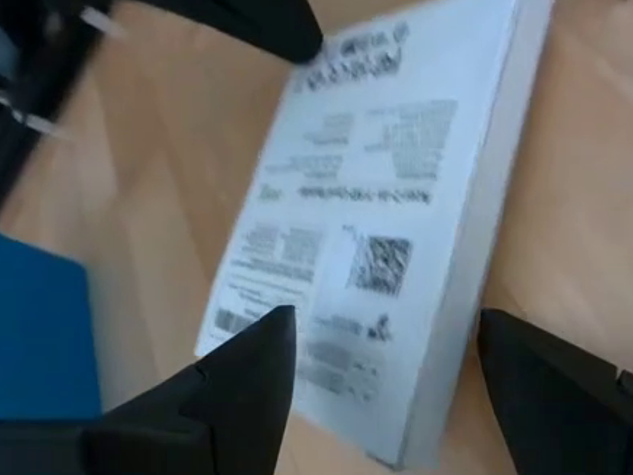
Depth reading at the point at (41, 372), in cm?
Answer: 22.7
dist the point at (546, 100) to the point at (466, 50), in cm?
Answer: 2.4
depth from camera for the point at (466, 50)
(in cm)
Answer: 11.4
How long would a straight line from the point at (41, 372) to the point at (487, 451) be, in cm?
Answer: 21.5
Tell me the distance between the camera and the point at (314, 410). (in cm)
Answer: 11.7
